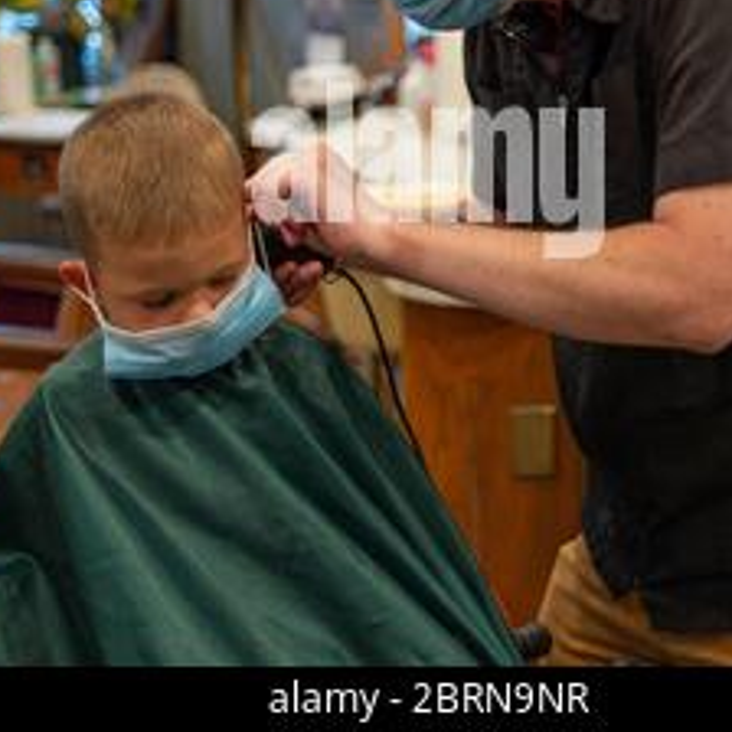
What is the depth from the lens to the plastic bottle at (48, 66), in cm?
485.5
